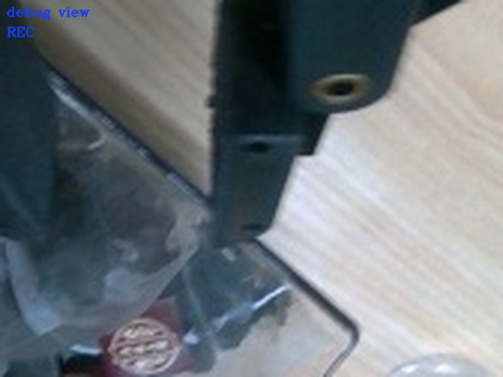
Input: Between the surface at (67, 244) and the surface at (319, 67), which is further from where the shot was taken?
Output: the surface at (67, 244)
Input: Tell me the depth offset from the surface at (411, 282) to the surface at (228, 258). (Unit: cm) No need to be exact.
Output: -9 cm
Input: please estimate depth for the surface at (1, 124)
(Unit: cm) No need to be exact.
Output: 8 cm
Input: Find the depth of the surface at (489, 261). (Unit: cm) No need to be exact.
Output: 24 cm
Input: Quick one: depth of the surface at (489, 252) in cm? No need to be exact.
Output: 23 cm
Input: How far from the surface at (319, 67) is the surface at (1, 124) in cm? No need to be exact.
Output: 4 cm
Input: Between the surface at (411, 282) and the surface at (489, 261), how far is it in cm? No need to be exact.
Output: 3 cm
